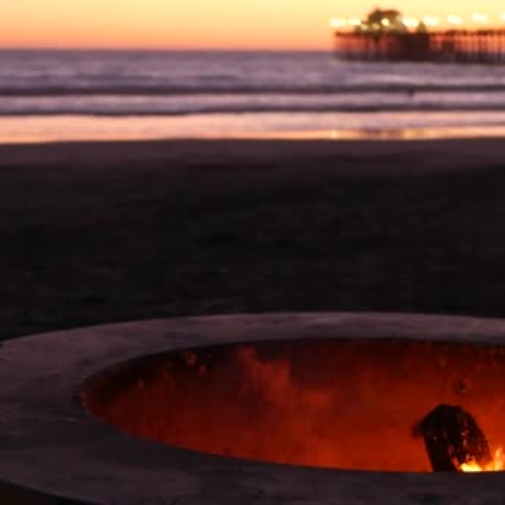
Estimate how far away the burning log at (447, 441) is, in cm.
283.8
